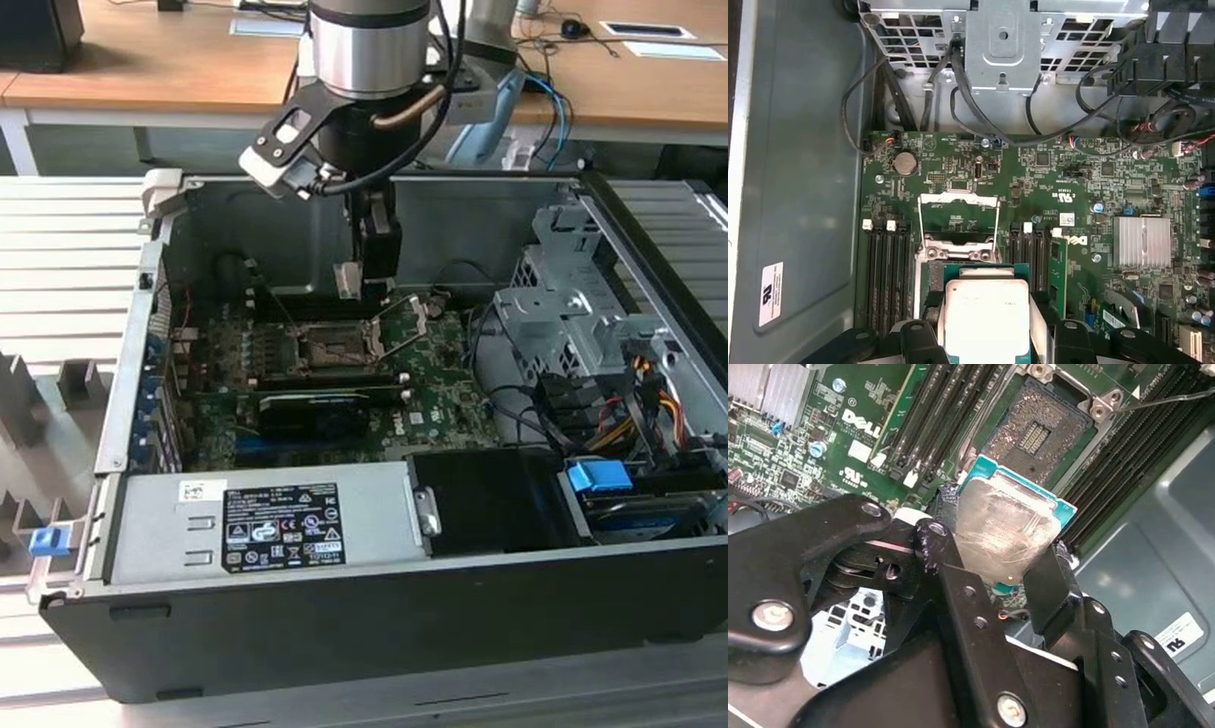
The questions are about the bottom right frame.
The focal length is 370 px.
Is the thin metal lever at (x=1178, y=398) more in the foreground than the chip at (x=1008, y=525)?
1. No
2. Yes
1
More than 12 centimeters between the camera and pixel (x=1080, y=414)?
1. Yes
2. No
1
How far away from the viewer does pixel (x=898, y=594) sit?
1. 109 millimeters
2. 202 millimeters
1
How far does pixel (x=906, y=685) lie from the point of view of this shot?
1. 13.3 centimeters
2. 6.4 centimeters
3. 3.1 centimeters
2
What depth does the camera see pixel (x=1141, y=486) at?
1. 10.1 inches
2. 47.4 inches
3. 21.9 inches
1
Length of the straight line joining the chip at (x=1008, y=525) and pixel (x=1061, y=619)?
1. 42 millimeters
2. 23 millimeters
1
